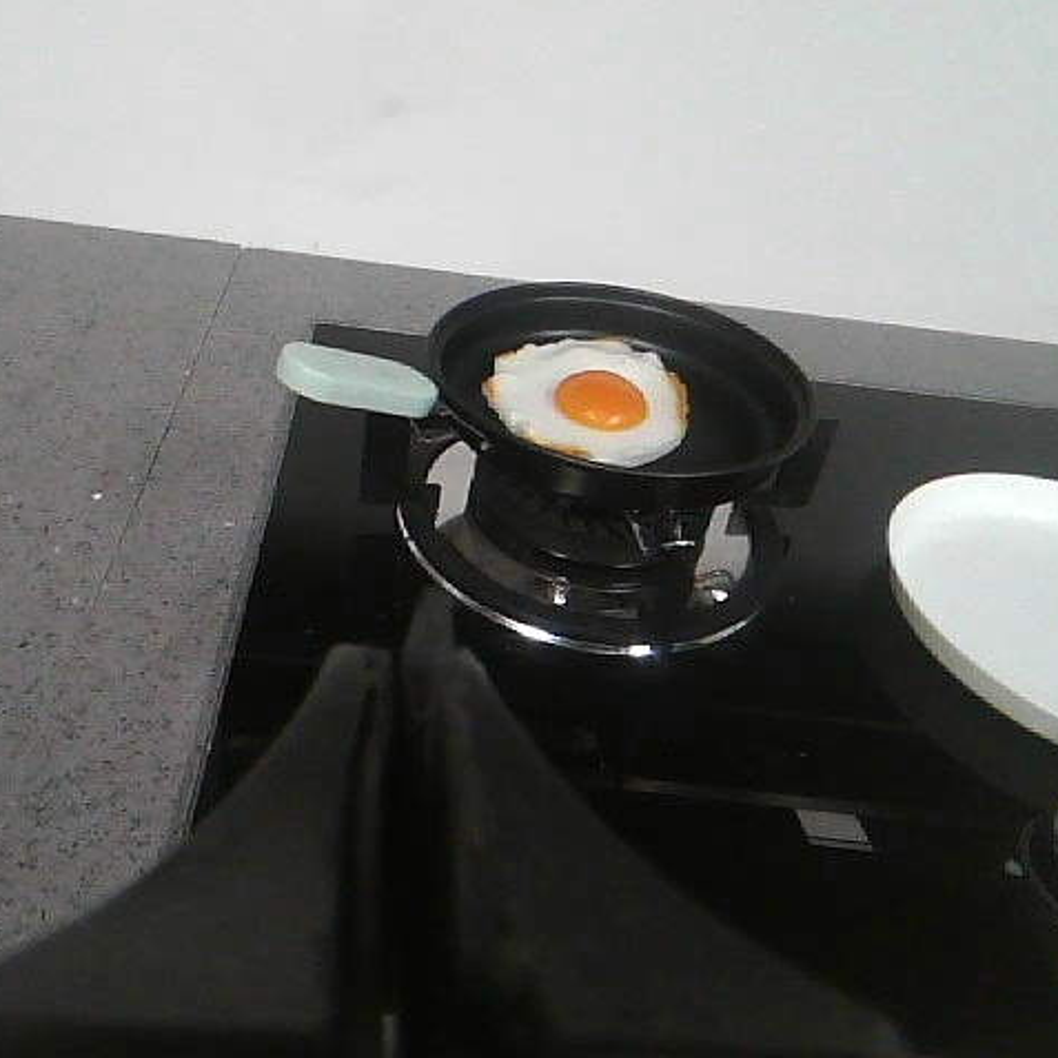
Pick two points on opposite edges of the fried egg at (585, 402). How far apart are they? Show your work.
True size ≈ 8.8 cm
Edges: (489, 402), (686, 402)
Size in the image = 686 - 489 = 197 px
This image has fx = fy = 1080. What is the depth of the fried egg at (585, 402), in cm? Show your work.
Depth = focal length · true size / size in the image = 1080 · 8.8 / 197 = 48.2 cm
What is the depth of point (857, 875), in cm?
37.5
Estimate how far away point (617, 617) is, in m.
0.453
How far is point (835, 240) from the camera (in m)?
0.711
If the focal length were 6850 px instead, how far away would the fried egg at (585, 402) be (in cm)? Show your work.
Depth = focal length · true size / size in the image = 6850 · 8.8 / 197 = 306.0 cm
